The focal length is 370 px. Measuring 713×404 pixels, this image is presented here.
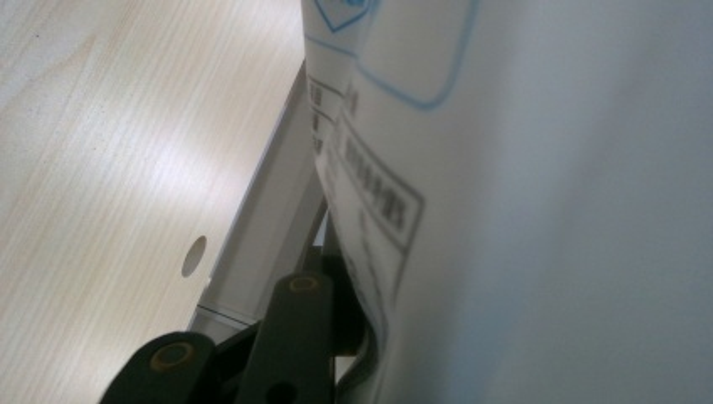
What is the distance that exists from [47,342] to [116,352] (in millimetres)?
90

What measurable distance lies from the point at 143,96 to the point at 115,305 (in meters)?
0.155

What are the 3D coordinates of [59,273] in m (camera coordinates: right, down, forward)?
(-0.166, 0.040, 0.204)

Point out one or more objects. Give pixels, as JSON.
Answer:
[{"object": "bag", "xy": [522, 202]}]

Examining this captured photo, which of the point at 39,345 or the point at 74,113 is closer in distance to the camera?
the point at 74,113

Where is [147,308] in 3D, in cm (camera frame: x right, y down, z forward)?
(-18.4, 9.4, 32.0)

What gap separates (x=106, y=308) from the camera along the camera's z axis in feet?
0.850

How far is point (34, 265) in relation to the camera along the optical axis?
0.605 feet

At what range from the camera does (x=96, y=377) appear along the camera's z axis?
275mm

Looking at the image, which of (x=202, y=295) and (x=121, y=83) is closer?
(x=121, y=83)

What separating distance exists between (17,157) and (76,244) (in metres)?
0.069

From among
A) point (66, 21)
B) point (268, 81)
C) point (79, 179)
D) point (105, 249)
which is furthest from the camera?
point (268, 81)

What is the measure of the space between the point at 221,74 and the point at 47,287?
20.4 centimetres

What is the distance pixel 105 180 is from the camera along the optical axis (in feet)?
0.708

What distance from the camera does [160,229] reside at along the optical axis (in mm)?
299

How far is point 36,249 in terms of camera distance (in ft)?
0.600

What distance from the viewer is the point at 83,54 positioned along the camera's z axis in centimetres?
17.3

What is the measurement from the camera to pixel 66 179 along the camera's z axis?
18.7 centimetres
